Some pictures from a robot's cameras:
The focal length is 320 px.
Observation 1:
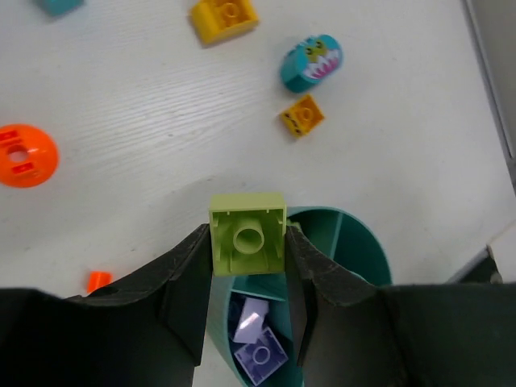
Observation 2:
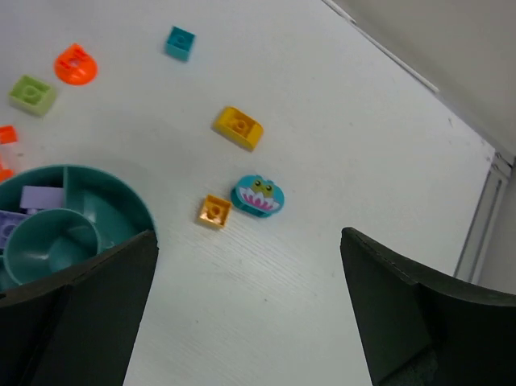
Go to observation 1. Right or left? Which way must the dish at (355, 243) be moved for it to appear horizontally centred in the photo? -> left
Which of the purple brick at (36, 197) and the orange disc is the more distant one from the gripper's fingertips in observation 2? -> orange disc
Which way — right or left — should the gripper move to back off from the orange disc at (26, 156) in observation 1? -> right
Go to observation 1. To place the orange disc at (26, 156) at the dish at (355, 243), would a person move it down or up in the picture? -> down
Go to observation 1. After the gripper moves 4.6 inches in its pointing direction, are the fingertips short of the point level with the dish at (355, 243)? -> No.
